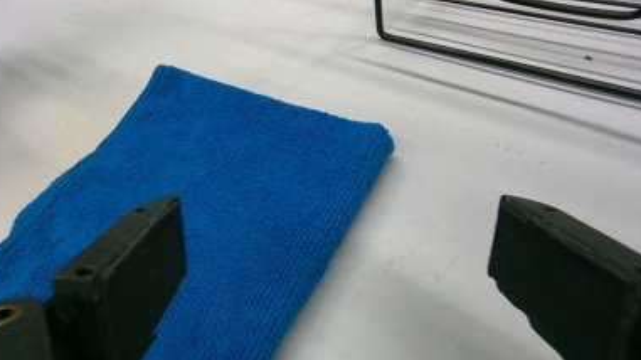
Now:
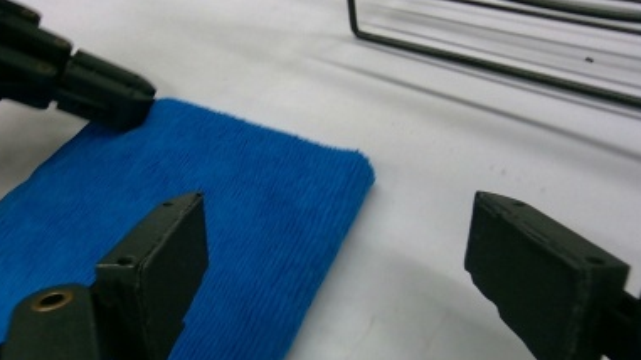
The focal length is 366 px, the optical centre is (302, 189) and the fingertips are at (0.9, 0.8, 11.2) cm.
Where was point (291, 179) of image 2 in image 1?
[323, 147]
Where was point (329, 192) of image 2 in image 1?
[355, 157]
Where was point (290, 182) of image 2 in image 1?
[321, 150]
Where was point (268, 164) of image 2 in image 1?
[303, 135]
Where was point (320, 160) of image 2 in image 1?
[347, 131]
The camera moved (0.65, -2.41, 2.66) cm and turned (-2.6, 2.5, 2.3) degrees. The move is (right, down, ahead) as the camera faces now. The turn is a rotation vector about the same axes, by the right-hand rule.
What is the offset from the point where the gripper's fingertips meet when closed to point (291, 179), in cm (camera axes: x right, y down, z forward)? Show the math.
Match in image 1: (323, 147)
Lens distortion: small
With the camera's turn undone = (323, 147) rotated by (2.6, -2.5, -2.3) degrees = (305, 130)
Shift in y = 130 - 179 = -49 px
Pixels from centre = 130 - 189 = -59 px
Depth = (focal length · move down - pixels from centre · move ahead) / shift = (366 · (-2.41) - (-59) · 2.66) / (-49) = (-882.06 - (-156.94)) / (-49) = -725.12 / (-49) = 14.8 cm
Right of the camera = (x - centre x) · depth / focal length = (291 - 302) · 14.8 / 366 = -0.4 cm
Down from the camera = (y - centre y) · depth / focal length = (179 - 189) · 14.8 / 366 = -0.4 cm
Offset = (right, down, depth) - fingertips = (-0.4, -0.4, 14.8) - (0.9, 0.8, 11.2) = (-1.3, -1.2, 3.6) cm
Would closing now pinch that exact spot? no
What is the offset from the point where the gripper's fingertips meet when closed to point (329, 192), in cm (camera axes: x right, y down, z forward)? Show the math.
Match in image 1: (355, 157)
Lens distortion: small
With the camera's turn undone = (355, 157) rotated by (2.6, -2.5, -2.3) degrees = (337, 139)
Shift in y = 139 - 192 = -53 px
Pixels from centre = 139 - 189 = -50 px
Depth = (focal length · move down - pixels from centre · move ahead) / shift = (366 · (-2.41) - (-50) · 2.66) / (-53) = (-882.06 - (-133)) / (-53) = -749.06 / (-53) = 14.1 cm
Right of the camera = (x - centre x) · depth / focal length = (329 - 302) · 14.1 / 366 = 1.0 cm
Down from the camera = (y - centre y) · depth / focal length = (192 - 189) · 14.1 / 366 = 0.1 cm
Offset = (right, down, depth) - fingertips = (1.0, 0.1, 14.1) - (0.9, 0.8, 11.2) = (0.1, -0.7, 2.9) cm
Would closing now pinch that exact spot? no
